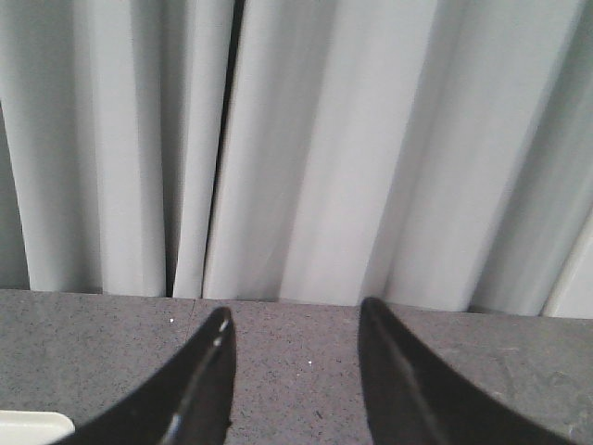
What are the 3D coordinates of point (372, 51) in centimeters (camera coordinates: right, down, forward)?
(9.3, -18.8, 53.9)

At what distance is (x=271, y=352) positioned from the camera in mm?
598

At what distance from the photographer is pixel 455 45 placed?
0.560 meters

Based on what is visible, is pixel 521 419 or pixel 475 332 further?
pixel 475 332

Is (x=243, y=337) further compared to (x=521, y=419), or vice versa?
(x=243, y=337)

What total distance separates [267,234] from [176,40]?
11.13 inches

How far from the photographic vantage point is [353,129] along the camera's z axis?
1.918ft

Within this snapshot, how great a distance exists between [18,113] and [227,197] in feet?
0.841

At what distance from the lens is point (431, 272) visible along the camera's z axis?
70.9 cm

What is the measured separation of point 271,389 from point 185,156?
0.995ft

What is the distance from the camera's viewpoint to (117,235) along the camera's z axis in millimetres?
622

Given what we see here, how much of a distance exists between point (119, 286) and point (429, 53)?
1.711 feet

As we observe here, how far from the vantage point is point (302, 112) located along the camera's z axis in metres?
0.586

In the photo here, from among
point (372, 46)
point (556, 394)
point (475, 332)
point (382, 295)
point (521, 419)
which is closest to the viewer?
point (521, 419)

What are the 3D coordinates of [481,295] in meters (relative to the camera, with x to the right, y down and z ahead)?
(0.308, 0.137, 0.753)

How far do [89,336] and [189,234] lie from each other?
0.586 ft

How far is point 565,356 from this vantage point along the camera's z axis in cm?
65.3

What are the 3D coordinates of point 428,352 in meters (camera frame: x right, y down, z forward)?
(0.025, 0.026, 0.086)

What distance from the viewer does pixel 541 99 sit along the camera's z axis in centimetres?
57.0

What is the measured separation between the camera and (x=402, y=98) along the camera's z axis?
0.551 meters

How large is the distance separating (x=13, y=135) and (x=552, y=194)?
707 millimetres

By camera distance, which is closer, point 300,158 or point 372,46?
point 372,46

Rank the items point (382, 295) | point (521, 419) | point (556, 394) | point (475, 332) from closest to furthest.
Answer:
point (521, 419) < point (556, 394) < point (475, 332) < point (382, 295)
